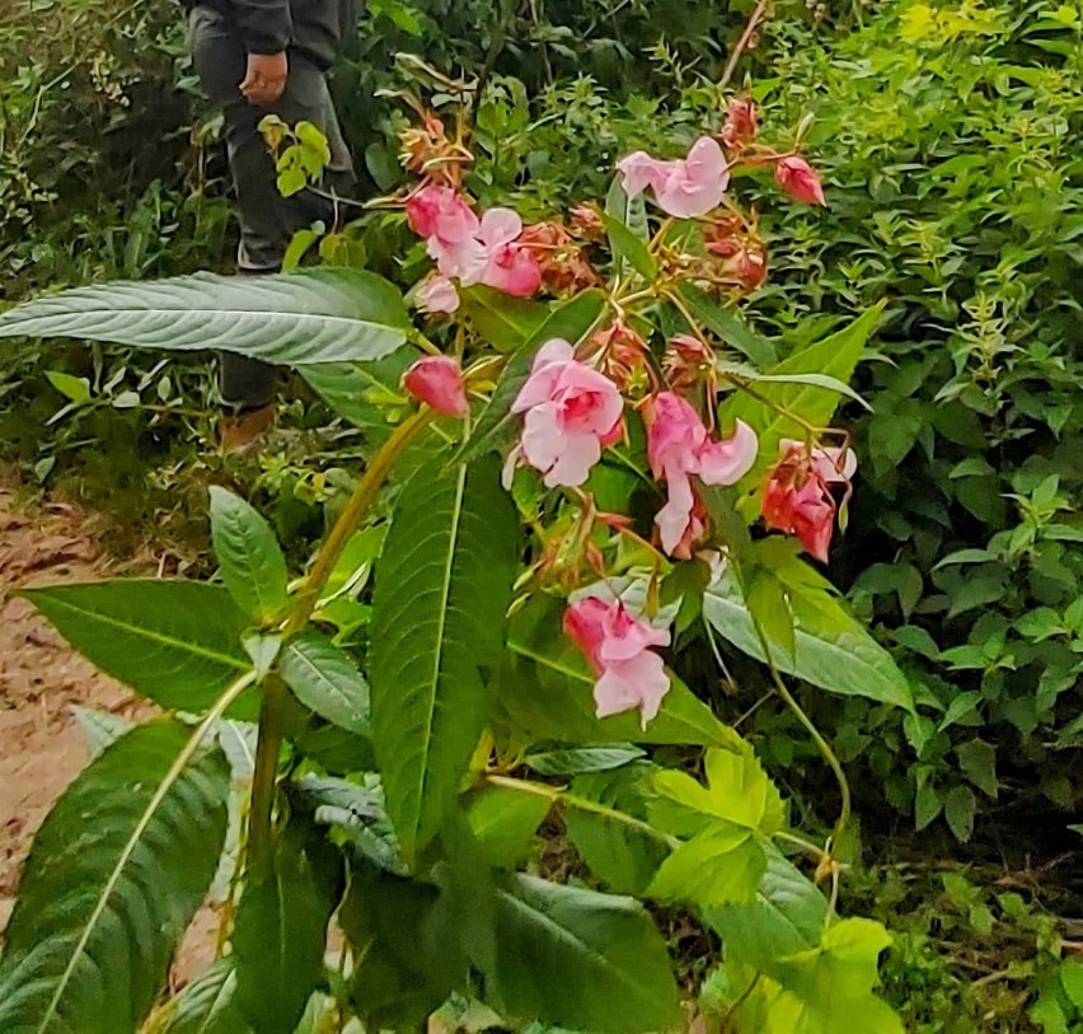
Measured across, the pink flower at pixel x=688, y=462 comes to 3 cm.
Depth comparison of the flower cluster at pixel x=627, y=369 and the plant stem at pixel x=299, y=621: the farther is the plant stem.
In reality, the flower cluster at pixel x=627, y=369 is 13 cm wide.
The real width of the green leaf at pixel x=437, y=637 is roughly 4 cm.
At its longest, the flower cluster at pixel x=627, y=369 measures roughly 18 cm.
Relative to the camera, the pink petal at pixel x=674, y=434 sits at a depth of 58 cm.
